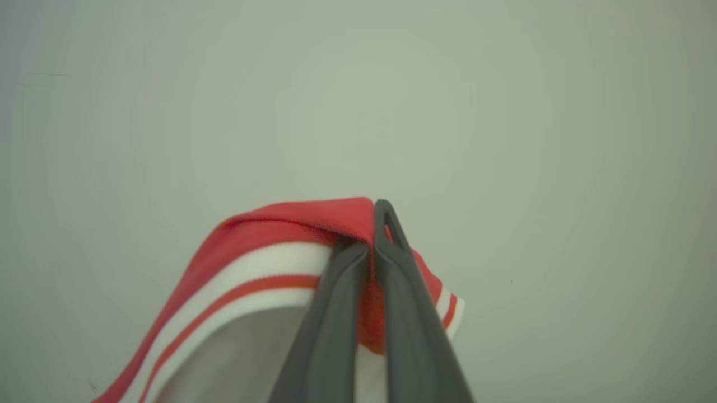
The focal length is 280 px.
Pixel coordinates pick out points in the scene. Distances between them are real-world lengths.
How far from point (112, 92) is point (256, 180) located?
0.277m

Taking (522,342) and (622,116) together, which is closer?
(622,116)

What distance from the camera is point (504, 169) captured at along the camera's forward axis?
1.597 ft

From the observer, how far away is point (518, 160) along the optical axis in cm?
48.3

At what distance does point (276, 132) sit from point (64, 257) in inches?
19.17

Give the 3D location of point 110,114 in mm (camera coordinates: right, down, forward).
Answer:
(-424, -142, 446)

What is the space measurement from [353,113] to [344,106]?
0.019m

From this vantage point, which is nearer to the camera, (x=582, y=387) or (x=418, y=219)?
(x=418, y=219)

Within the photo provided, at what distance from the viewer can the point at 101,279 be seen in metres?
0.510

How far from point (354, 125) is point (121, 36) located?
0.399 m

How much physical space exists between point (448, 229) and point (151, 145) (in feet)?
1.781

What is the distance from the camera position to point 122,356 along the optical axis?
0.539 metres

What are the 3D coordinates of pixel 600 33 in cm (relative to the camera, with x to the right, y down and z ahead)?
(39.6, -27.4, 43.9)

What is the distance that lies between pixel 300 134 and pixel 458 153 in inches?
10.74

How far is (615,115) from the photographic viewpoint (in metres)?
0.466

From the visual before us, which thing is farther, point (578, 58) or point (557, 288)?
point (557, 288)

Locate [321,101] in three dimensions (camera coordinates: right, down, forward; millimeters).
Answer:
(-64, -161, 456)

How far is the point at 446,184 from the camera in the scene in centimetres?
49.1

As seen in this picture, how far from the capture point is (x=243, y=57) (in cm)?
43.6

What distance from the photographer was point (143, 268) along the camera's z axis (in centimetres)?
51.0

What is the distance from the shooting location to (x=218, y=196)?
48.5 centimetres
